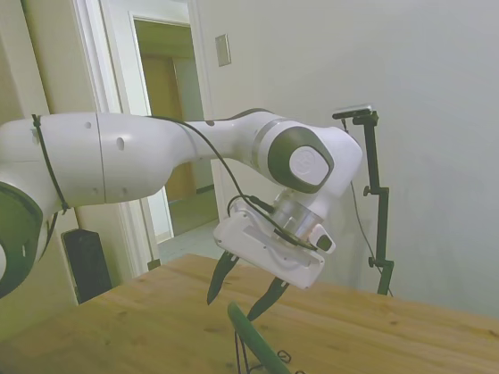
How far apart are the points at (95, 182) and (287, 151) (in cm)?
24.5
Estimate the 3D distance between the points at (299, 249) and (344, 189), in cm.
12.2
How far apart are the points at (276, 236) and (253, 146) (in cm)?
15.0
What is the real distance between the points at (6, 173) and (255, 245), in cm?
34.8
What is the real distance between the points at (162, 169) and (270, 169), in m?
0.150
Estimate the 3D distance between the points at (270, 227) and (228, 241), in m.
0.070
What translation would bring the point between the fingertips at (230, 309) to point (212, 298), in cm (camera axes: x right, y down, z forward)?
-3.0, -2.5, -2.8
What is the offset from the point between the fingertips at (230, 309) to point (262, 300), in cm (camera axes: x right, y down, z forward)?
5.6, -1.5, 0.3
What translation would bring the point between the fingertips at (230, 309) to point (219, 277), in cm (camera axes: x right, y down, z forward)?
-1.8, -6.2, -3.2
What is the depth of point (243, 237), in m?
0.554
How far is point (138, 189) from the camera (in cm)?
41.3
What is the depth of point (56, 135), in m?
0.364
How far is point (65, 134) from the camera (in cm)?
36.7
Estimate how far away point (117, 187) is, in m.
0.398
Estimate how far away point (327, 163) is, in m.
0.498
